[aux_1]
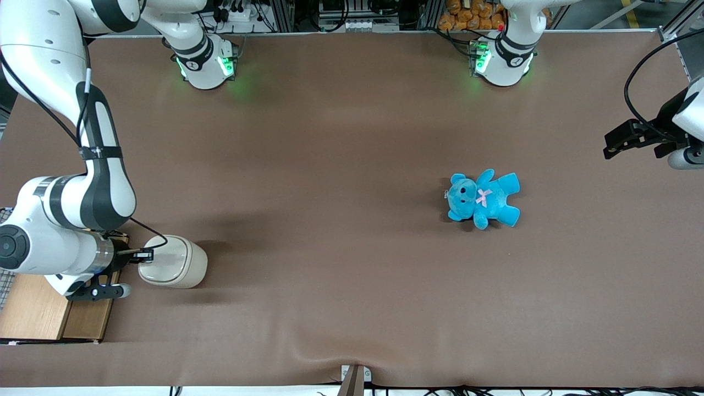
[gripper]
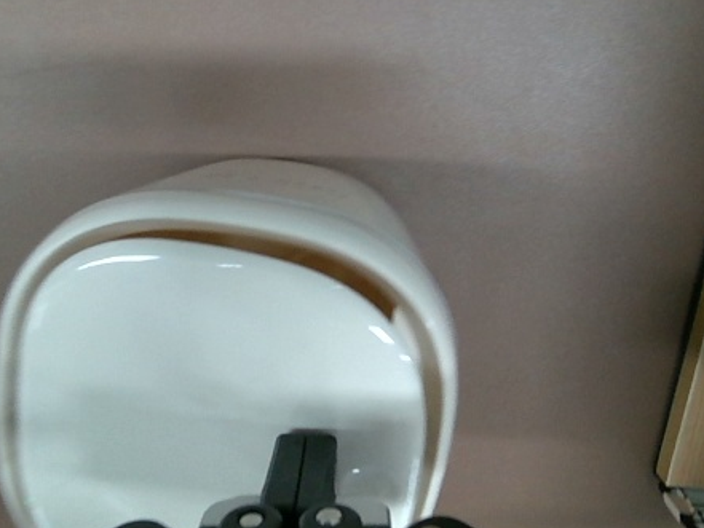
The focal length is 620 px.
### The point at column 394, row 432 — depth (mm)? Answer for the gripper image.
Along the camera's viewing axis, the point at column 394, row 432 is 170 mm out.

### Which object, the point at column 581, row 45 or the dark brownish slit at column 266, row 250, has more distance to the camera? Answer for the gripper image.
Between the point at column 581, row 45 and the dark brownish slit at column 266, row 250, the object deeper in the scene is the point at column 581, row 45.

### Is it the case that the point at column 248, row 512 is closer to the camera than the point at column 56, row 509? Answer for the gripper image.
Yes

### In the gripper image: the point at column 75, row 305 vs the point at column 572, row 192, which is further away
When the point at column 75, row 305 and the point at column 572, row 192 are compared by camera distance, the farther is the point at column 572, row 192.

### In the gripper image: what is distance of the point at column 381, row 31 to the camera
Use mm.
Relative to the camera, the point at column 381, row 31 sits at a depth of 270 mm.

